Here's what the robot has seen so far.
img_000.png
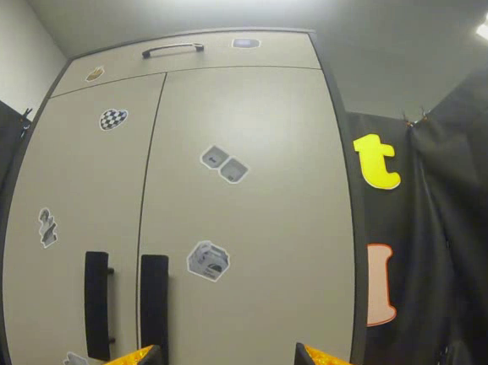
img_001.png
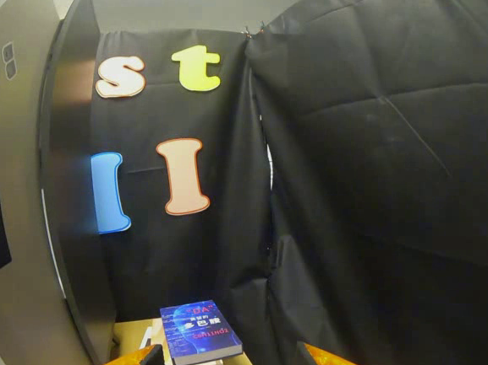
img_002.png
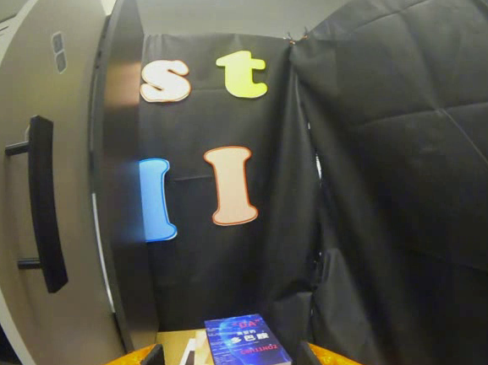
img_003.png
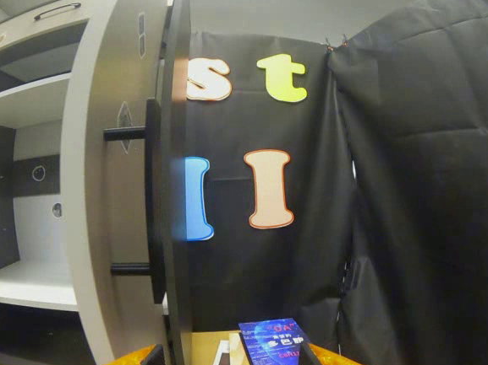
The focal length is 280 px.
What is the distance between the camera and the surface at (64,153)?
It's roughly 12.0 cm from the lens.

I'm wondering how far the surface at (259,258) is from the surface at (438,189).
Just about 69.1 cm.

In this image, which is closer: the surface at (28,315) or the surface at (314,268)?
The surface at (28,315), it seems.

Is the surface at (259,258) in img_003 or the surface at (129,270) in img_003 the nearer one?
It looks like the surface at (129,270) in img_003 is nearer.

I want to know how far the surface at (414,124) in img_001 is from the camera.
Around 48.9 cm.

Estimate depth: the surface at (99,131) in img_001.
It's 92.6 cm away.

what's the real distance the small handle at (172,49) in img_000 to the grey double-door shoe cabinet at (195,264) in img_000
Somewhere around 44.9 cm.

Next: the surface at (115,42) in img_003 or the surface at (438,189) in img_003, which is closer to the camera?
The surface at (115,42) in img_003, I think.

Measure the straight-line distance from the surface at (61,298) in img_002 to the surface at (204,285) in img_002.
It's about 81.0 cm.

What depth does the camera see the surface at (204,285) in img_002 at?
About 94.7 cm.

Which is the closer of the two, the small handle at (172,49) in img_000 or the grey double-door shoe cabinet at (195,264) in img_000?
The grey double-door shoe cabinet is nearer the lens.

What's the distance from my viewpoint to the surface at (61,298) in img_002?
It's about 20.3 cm away.

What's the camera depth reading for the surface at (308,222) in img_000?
Close to 30.4 cm.

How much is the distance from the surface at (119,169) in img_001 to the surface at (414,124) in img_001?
Straight line: 93.7 cm.

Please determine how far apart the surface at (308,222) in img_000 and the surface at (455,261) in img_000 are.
That's roughly 91.5 cm.

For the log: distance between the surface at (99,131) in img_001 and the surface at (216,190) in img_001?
Approximately 54.3 cm.

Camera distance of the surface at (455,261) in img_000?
Looks like 77.2 cm.

